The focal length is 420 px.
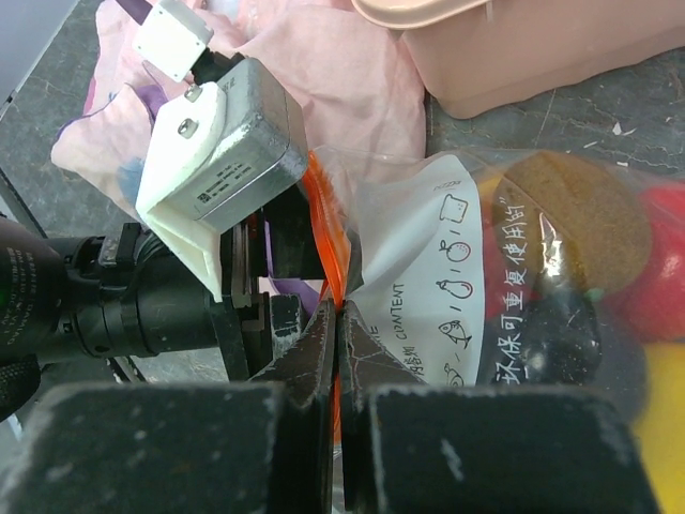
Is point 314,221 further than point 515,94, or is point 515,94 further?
point 515,94

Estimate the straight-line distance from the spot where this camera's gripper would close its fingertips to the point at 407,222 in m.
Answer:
0.042

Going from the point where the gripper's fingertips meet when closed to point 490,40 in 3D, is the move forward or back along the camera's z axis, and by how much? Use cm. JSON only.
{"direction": "forward", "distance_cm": 4.4}

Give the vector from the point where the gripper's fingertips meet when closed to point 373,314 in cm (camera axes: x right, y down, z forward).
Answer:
(1.3, 0.4, 0.5)

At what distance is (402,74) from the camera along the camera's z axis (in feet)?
0.918

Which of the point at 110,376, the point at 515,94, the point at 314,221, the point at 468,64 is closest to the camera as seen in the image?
the point at 314,221

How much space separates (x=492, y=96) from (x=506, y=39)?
7.1 centimetres

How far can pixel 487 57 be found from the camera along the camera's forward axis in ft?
0.689

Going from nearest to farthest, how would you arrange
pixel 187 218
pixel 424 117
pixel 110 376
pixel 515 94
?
pixel 187 218
pixel 515 94
pixel 424 117
pixel 110 376

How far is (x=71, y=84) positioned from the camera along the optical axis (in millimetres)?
480

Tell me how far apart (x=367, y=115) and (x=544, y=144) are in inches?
4.66

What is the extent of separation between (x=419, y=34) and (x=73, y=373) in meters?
0.412

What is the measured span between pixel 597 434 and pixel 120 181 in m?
0.411

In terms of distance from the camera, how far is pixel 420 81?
28.6 cm

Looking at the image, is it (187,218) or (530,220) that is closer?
(187,218)

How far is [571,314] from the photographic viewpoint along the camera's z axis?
15.2 centimetres

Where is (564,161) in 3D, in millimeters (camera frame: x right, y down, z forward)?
(89, -39, 166)

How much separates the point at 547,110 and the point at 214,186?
24.6 cm

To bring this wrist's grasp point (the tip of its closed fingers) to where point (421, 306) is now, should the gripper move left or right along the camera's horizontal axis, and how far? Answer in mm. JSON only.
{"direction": "right", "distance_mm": 31}

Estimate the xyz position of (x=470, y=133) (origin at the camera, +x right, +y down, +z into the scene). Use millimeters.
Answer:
(90, -88, 294)

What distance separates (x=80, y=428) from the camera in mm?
32

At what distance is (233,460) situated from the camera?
0.030 metres

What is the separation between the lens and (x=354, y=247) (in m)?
0.156

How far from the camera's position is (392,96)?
276 mm

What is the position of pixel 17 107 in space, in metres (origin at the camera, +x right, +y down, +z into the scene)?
(-0.403, -0.187, 0.513)

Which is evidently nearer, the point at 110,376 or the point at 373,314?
the point at 373,314

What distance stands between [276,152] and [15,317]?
4.27 inches
